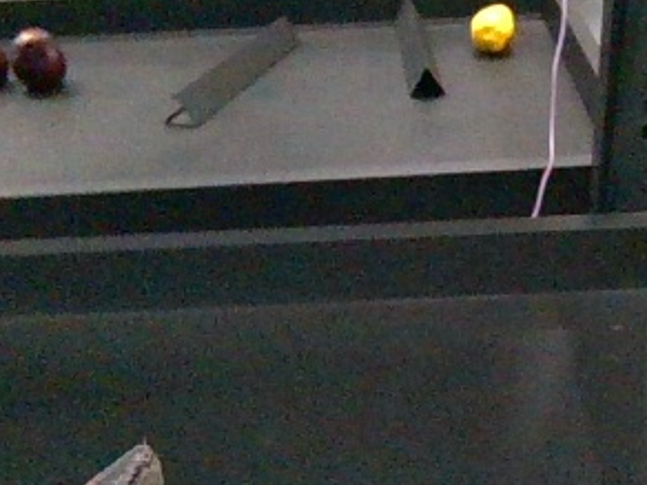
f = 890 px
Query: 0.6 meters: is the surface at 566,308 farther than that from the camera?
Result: Yes
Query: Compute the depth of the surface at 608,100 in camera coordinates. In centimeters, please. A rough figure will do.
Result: From the viewpoint of this photo, the surface at 608,100 is 79 centimeters away.
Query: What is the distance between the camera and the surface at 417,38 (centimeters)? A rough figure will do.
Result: From the viewpoint of this photo, the surface at 417,38 is 137 centimeters away.
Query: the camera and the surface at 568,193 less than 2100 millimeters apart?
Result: Yes
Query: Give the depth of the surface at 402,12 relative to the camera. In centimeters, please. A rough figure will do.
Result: The z-distance from the camera to the surface at 402,12 is 150 centimeters.
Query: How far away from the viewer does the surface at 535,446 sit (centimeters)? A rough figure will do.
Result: The range from the camera to the surface at 535,446 is 66 centimeters.
